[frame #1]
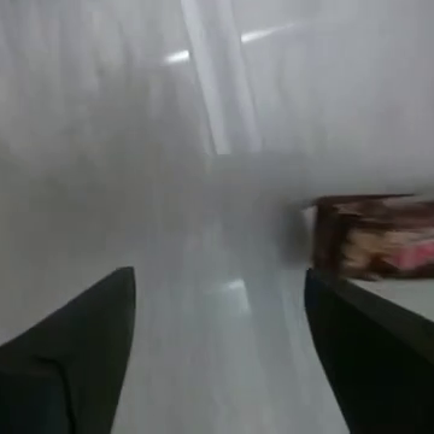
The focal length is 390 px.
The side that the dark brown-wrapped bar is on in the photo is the right.
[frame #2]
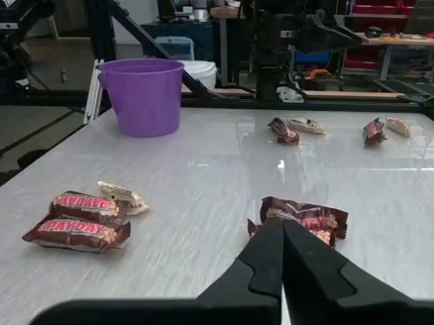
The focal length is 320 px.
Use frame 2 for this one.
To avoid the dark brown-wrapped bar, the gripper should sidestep right.
